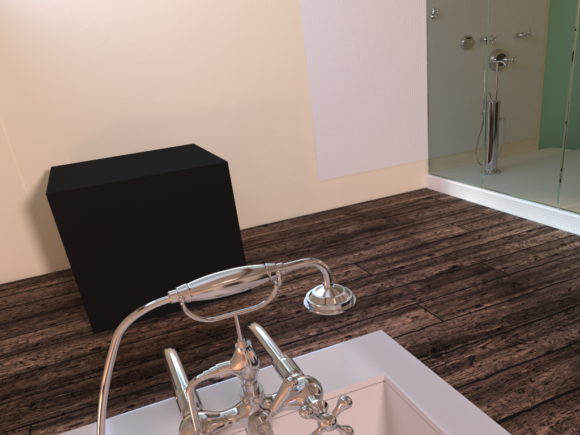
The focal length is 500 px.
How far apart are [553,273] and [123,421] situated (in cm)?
248

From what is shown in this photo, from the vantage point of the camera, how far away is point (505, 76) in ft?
11.2

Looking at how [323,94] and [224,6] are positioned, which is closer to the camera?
[224,6]

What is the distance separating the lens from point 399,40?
397cm

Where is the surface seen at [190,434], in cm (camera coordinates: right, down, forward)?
(-13, 26, 66)

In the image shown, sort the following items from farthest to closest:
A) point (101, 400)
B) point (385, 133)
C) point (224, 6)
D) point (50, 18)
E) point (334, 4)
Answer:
point (385, 133), point (334, 4), point (224, 6), point (50, 18), point (101, 400)

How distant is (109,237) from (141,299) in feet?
1.26

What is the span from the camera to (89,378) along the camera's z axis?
2253mm

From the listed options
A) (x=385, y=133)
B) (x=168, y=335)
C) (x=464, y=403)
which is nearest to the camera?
(x=464, y=403)

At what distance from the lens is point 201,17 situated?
3.37 m

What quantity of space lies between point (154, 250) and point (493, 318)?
170 centimetres

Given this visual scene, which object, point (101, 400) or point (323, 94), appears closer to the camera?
point (101, 400)

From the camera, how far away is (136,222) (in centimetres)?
249

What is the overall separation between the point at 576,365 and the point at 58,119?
124 inches

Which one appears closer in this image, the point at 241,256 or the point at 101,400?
the point at 101,400

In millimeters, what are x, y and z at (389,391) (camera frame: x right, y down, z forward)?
(195, 301, 983)

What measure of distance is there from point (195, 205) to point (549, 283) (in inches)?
74.1

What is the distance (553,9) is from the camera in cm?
297

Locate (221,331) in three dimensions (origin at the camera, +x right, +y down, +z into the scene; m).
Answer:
(-0.34, 0.47, 2.51)

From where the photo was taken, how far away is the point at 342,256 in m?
3.23

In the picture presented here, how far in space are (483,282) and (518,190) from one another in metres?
1.17

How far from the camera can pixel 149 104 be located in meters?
3.40

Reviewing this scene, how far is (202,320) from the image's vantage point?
62 centimetres
